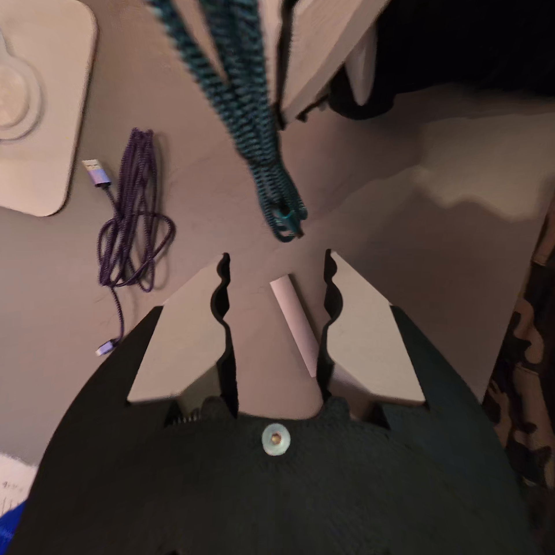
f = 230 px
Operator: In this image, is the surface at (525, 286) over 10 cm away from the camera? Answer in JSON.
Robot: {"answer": true}
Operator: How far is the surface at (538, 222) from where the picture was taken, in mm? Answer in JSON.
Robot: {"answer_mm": 210}
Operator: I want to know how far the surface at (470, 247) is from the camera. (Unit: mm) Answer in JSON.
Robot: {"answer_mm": 218}
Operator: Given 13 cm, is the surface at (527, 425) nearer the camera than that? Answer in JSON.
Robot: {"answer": false}
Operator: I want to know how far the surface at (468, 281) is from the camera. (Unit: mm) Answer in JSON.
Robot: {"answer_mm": 220}
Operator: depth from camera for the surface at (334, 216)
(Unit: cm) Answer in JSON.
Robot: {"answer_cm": 23.0}
